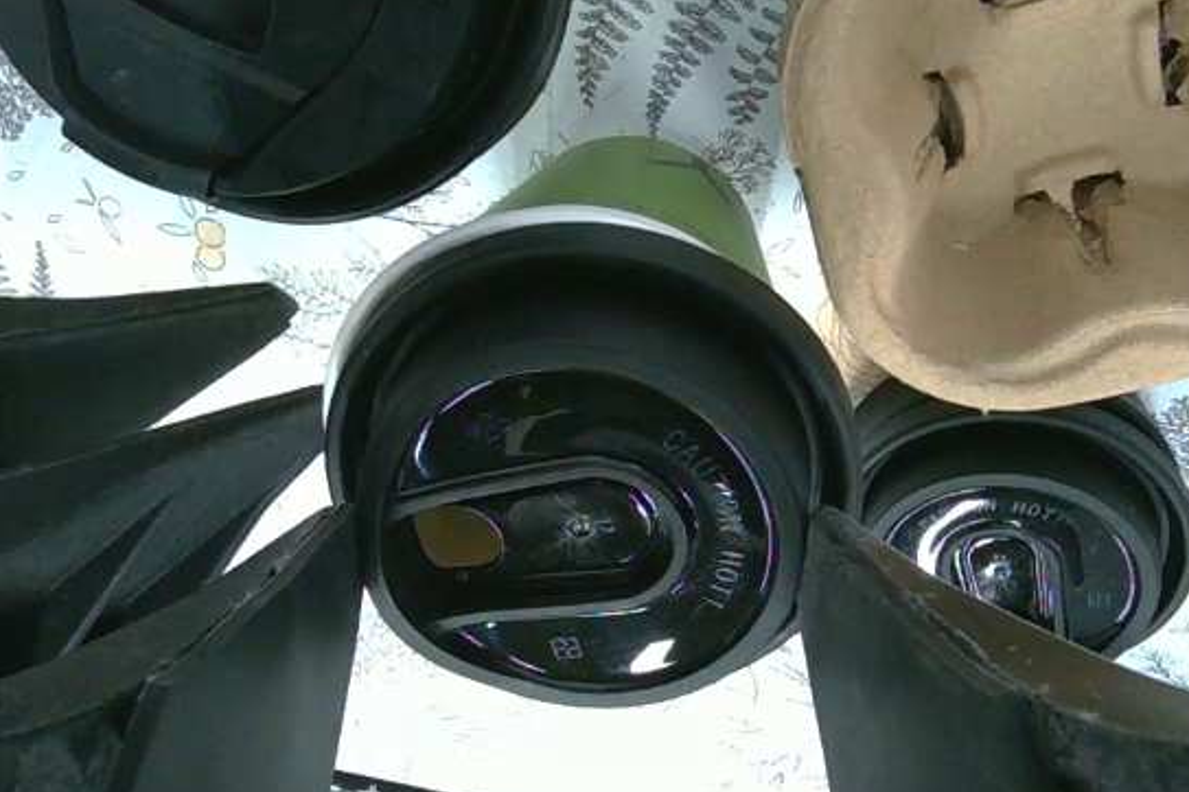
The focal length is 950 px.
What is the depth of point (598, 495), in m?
0.142
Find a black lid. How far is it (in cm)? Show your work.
Pixel: (283, 31)
Opposite edges: (5, 48), (555, 48)
Size in the image = 555 - 5 = 550 px
Physical size: about 7.4 cm
Depth = focal length * physical size / size in the image = 950 * 7.4 / 550 = 12.8 cm
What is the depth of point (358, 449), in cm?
15.6
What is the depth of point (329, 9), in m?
0.122
